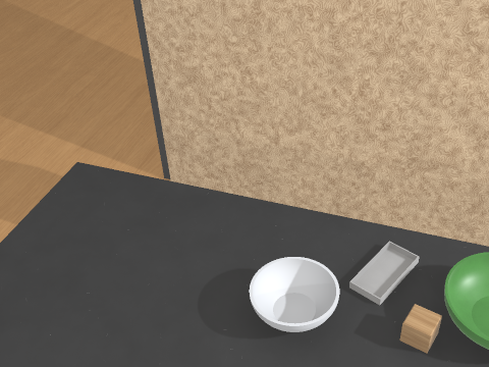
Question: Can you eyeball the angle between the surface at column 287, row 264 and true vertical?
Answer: 17°

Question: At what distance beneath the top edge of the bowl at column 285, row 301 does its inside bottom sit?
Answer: 36 millimetres

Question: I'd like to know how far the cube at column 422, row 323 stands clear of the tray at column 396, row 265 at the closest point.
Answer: 43 millimetres

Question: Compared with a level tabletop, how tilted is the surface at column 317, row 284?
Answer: 50°

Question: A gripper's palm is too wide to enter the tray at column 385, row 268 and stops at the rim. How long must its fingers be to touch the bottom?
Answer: 9 millimetres

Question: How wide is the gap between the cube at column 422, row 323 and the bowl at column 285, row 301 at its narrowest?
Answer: 77 millimetres

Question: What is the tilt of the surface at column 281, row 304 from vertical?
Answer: 89°

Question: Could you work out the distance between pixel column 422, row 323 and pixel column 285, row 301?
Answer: 169 millimetres

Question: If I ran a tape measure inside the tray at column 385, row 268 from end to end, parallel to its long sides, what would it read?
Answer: 90 millimetres

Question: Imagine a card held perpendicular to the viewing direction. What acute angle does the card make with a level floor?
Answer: 51°

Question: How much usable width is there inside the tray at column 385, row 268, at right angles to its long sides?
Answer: 43 millimetres

